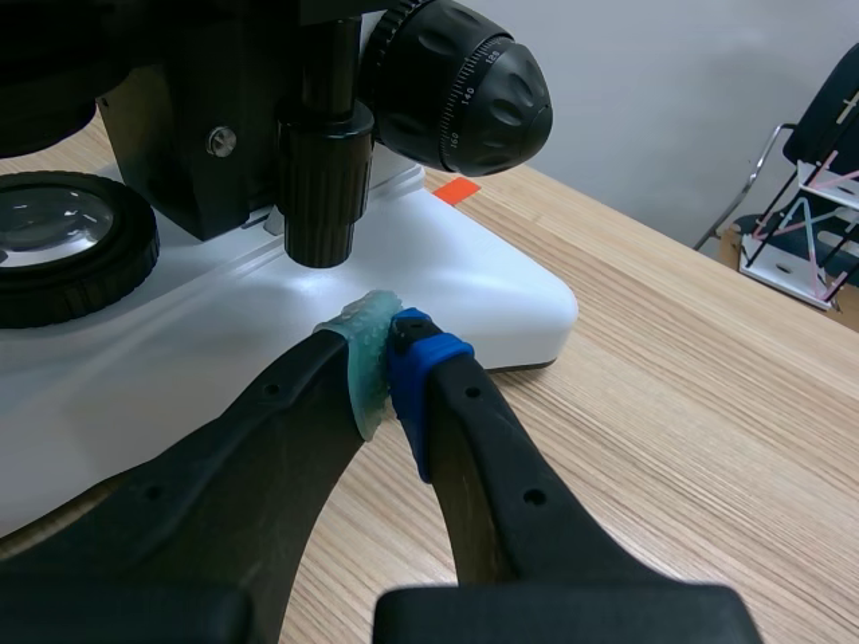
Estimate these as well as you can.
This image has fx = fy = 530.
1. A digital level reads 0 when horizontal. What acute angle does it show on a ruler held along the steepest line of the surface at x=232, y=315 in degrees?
34
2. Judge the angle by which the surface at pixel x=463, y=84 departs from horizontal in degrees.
58
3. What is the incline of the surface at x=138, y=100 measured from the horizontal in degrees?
83
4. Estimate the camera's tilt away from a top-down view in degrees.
46
